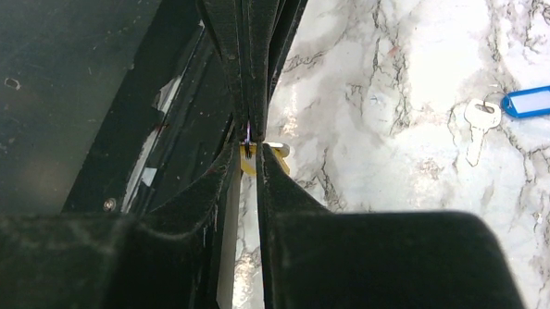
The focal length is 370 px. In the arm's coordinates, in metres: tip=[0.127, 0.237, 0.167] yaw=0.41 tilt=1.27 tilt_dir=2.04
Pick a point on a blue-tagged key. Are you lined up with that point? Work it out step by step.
Blue-tagged key: pixel (539, 101)
Where the gripper would land if lowered straight down: (293, 201)
Gap right in the image ~ 0.193 m
Gap up in the image ~ 0.066 m
Image right, in the arm's axes = (cos(yaw), sin(yaw)) = (cos(0.41), sin(0.41)) = (0.917, 0.399)
Image up, in the arm's axes = (-sin(yaw), cos(yaw)) = (-0.399, 0.917)
Move = gap right * image right + gap up * image up = 0.193 * (0.917, 0.399) + 0.066 * (-0.399, 0.917) = (0.151, 0.138) m
Goal = tip + move = (0.127, 0.237) + (0.151, 0.138) = (0.278, 0.375) m
Distance to move = sqrt(0.151**2 + 0.138**2) = 0.205 m
Lined up (within 0.02 m)? 0.205 >= 0.02, so no
